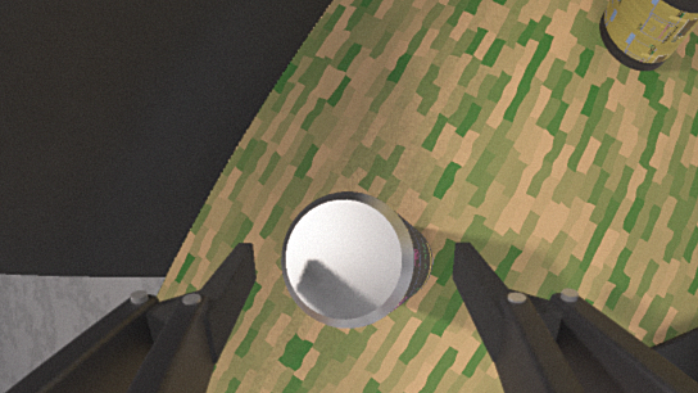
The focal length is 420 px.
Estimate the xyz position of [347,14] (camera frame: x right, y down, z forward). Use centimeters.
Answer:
(-0.2, -15.1, 32.2)

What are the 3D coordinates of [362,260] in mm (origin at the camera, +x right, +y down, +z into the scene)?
(5, 23, 151)

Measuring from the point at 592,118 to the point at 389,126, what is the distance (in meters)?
0.150

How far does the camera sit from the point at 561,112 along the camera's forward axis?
267 millimetres

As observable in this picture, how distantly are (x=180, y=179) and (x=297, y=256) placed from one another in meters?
0.324

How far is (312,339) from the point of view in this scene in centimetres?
28.7

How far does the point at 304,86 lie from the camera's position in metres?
0.321

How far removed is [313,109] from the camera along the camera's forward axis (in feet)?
1.034

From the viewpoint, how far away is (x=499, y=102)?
28.0cm

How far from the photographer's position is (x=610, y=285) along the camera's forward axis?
24.0 centimetres

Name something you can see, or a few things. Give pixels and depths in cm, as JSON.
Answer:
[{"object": "can", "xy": [353, 260], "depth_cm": 15.2}, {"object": "bottle", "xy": [657, 10], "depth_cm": 18.7}]

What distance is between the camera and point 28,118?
23.8 centimetres

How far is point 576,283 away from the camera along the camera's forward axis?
0.247 meters

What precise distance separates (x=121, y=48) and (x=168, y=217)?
0.219m

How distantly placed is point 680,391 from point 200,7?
39.5cm
